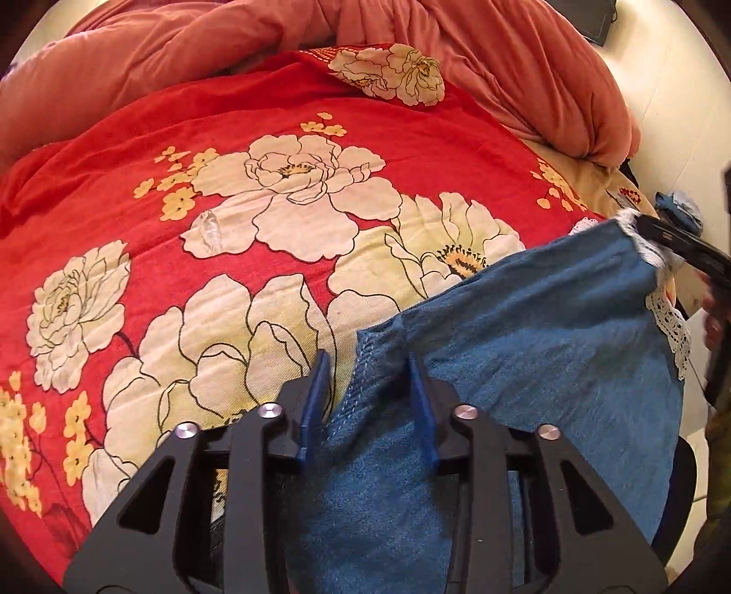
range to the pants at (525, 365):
11.7 cm
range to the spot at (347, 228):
17.0 cm
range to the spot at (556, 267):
15.5 cm
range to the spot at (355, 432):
9.9 cm
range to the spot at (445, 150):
26.8 cm
